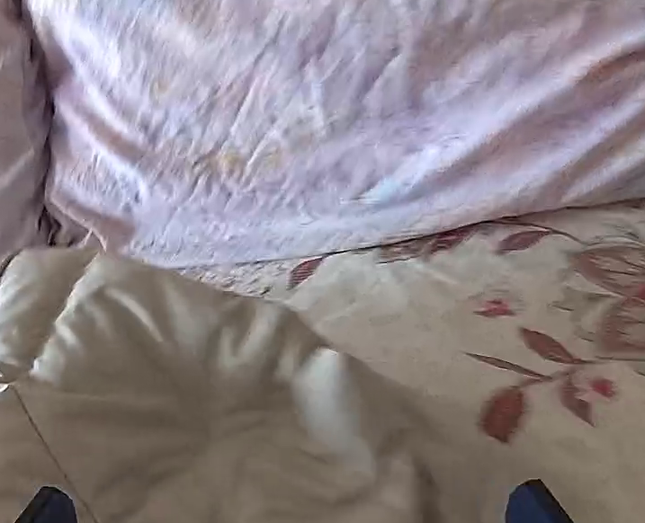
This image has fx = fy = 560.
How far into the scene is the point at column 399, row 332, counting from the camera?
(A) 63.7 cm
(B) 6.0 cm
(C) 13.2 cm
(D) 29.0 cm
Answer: (D) 29.0 cm
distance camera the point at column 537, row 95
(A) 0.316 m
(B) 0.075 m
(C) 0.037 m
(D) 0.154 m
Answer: (A) 0.316 m
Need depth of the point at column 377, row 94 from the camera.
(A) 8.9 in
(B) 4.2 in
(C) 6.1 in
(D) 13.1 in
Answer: (D) 13.1 in
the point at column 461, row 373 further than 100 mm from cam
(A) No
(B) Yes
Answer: (B) Yes
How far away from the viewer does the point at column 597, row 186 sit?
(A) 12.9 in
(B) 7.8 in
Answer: (A) 12.9 in
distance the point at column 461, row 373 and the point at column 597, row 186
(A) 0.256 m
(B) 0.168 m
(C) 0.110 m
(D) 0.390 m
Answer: (B) 0.168 m
